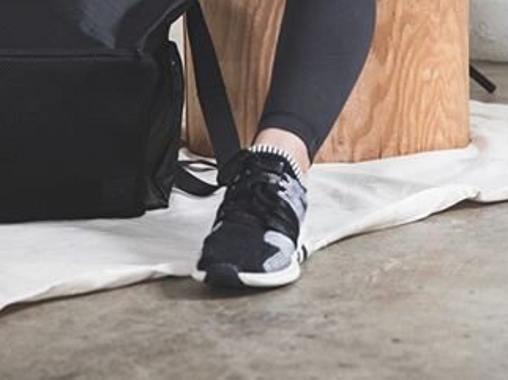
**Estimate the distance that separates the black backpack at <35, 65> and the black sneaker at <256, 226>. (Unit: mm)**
424 millimeters.

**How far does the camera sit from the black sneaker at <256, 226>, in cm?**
264.1 centimeters.

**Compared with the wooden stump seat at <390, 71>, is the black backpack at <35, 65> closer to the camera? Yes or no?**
Yes.

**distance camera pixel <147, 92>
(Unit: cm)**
292.8 centimeters.

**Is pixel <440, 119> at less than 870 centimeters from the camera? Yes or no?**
Yes.

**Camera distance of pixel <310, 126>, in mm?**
2753 millimeters.

